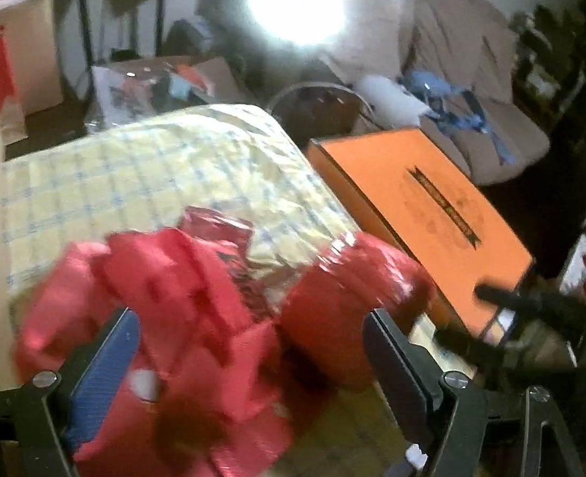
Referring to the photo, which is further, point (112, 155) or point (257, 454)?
point (112, 155)

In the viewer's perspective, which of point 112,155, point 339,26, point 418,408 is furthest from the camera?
point 339,26

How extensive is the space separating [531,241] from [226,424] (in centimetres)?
170.9

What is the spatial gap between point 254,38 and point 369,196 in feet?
1.583

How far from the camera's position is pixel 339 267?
19.6 centimetres

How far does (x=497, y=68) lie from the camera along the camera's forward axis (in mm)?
1407

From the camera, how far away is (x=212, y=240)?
0.273m

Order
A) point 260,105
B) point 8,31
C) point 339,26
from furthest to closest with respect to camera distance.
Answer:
1. point 339,26
2. point 260,105
3. point 8,31

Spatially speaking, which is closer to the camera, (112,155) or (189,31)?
(112,155)

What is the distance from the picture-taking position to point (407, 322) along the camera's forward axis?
0.193 meters

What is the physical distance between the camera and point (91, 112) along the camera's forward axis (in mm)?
473

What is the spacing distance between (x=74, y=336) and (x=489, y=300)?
254 mm

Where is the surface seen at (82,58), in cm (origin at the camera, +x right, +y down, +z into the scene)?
(-66.1, -58.2, 78.0)

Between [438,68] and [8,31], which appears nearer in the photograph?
[8,31]

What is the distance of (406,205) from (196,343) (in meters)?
0.290

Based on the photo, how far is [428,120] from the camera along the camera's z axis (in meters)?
0.992

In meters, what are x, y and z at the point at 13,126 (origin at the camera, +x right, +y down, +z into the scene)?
(-0.543, -0.220, 0.445)

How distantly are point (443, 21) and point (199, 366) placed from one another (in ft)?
4.960

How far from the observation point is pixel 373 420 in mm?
227

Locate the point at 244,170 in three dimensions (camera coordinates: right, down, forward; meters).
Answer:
(-0.051, -0.072, 0.341)

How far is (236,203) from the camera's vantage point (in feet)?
1.026

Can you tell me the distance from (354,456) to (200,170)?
0.301 meters

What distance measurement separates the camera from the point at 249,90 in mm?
730
